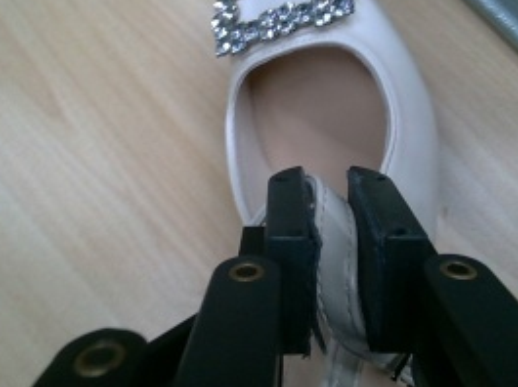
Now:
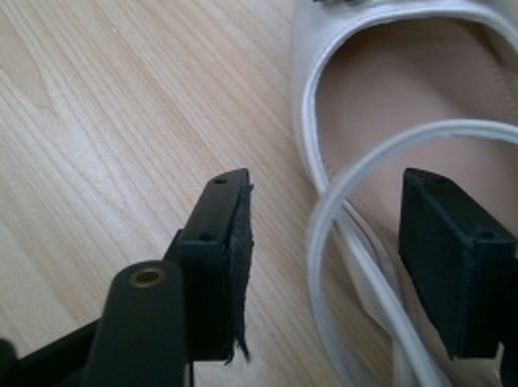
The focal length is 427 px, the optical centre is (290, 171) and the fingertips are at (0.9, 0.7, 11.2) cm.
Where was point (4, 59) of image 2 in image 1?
[16, 74]
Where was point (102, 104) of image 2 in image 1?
[104, 111]
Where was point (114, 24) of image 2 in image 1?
[111, 46]
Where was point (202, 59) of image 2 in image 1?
[186, 74]
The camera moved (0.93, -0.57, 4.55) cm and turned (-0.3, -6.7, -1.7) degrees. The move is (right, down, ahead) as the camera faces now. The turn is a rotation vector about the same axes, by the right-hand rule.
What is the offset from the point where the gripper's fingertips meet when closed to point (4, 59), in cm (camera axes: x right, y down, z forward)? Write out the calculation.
Same point in image 1: (16, 74)
Lens distortion: small
Without the rotation = (16, 74) rotated by (0.3, 6.7, 1.7) degrees = (84, 71)
Parallax in x = 84 - 4 = 80 px
Pixels from centre = 84 - 290 = -206 px
Depth = (focal length × move right - pixels from centre × move ahead) / parallax = (427 × 0.93 - (-206) × 4.55) / 80 = (397.11 - (-937.3)) / 80 = 1334.41 / 80 = 16.7 cm
Right of the camera = (x - centre x) × depth / focal length = (4 - 290) × 16.7 / 427 = -11.2 cm
Down from the camera = (y - centre y) × depth / focal length = (59 - 171) × 16.7 / 427 = -4.4 cm
Offset = (right, down, depth) - fingertips = (-11.2, -4.4, 16.7) - (0.9, 0.7, 11.2) = (-12.1, -5.1, 5.5) cm
If I closed now, would that point be between the fingertips? no
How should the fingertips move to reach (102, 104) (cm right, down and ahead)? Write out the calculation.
Same point in image 1: (104, 111)
Lens distortion: small
Without the rotation = (104, 111) rotated by (0.3, 6.7, 1.7) degrees = (162, 107)
Parallax in x = 162 - 102 = 60 px
Pixels from centre = 162 - 290 = -128 px
Depth = (focal length × move right - pixels from centre × move ahead) / parallax = (427 × 0.93 - (-128) × 4.55) / 60 = (397.11 - (-582.4)) / 60 = 979.51 / 60 = 16.3 cm
Right of the camera = (x - centre x) × depth / focal length = (102 - 290) × 16.3 / 427 = -7.2 cm
Down from the camera = (y - centre y) × depth / focal length = (104 - 171) × 16.3 / 427 = -2.6 cm
Offset = (right, down, depth) - fingertips = (-7.2, -2.6, 16.3) - (0.9, 0.7, 11.2) = (-8.1, -3.3, 5.1) cm
If I closed now, would that point be between the fingertips? no
